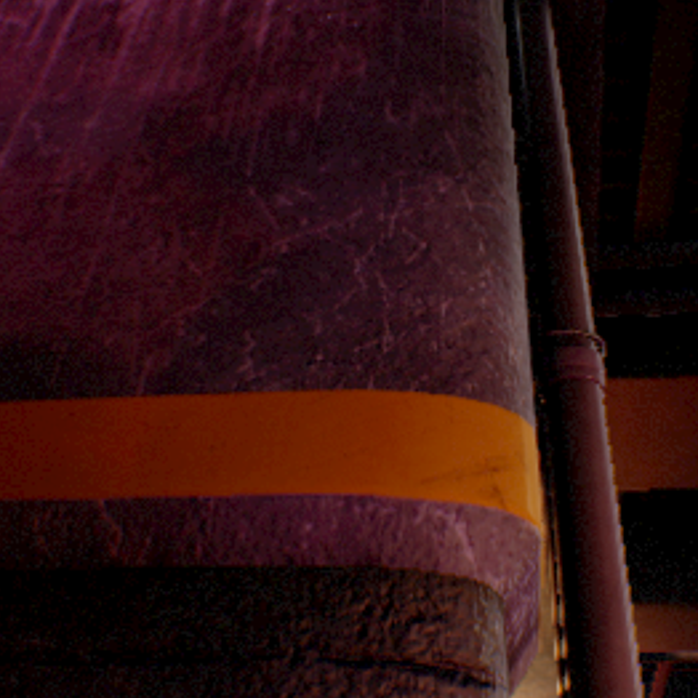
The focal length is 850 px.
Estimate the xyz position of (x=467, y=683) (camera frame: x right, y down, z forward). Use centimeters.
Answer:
(29, 78, 205)

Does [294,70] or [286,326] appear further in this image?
[294,70]

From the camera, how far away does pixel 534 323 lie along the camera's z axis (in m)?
3.01

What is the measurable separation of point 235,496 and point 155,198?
123 centimetres

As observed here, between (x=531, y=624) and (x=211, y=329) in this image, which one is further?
(x=531, y=624)

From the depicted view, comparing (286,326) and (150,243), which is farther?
(150,243)

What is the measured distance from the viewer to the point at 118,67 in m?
3.52

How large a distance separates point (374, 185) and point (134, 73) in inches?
50.1

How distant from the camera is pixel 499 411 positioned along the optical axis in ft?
7.95

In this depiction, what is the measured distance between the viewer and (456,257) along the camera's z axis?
8.86 feet

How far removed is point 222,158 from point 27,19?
150 centimetres

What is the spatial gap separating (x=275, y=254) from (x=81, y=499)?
37.1 inches

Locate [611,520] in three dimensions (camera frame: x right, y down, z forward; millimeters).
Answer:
(805, 515, 2597)

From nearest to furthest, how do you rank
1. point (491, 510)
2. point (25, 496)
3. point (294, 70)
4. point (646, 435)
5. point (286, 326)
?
point (491, 510)
point (25, 496)
point (286, 326)
point (294, 70)
point (646, 435)

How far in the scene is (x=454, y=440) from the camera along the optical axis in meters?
2.32

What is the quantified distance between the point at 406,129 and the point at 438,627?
5.71ft

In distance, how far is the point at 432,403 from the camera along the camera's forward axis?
2.38 meters

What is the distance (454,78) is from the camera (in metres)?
3.22

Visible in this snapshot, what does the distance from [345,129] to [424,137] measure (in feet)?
0.97

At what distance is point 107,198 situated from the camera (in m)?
3.05

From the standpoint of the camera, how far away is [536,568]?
2501 millimetres

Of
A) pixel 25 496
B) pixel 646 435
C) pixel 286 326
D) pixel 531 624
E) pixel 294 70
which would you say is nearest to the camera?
pixel 25 496

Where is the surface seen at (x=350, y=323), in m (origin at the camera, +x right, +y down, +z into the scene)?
(0.01, -0.08, 2.54)
